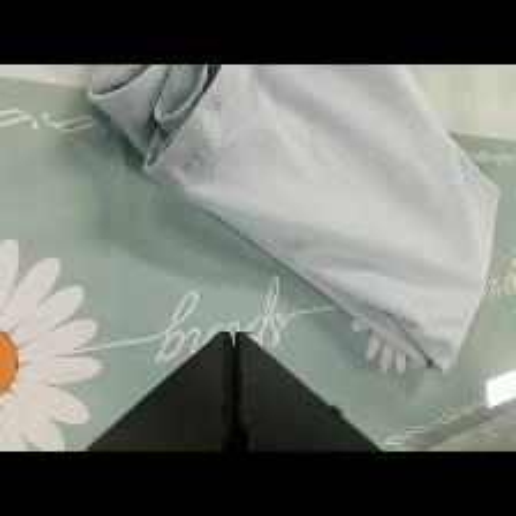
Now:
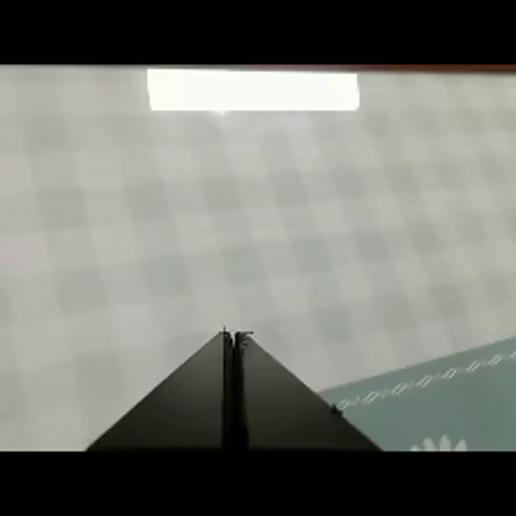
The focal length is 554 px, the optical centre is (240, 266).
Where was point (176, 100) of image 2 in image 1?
out of view
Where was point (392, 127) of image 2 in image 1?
out of view
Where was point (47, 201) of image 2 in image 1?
out of view
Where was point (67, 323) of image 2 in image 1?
out of view
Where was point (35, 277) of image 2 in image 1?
out of view
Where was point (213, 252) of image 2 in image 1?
out of view
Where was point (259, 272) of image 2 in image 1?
out of view
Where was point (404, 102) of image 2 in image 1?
out of view
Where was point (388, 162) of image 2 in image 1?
out of view
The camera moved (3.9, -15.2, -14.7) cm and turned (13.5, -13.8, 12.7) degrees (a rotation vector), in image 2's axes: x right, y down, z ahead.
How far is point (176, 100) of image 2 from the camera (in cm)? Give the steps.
Same point in image 1: out of view, so can't triangulate
Depth ≈ 55.2 cm
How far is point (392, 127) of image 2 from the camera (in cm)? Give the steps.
Same point in image 1: out of view, so can't triangulate
Depth ≈ 64.8 cm
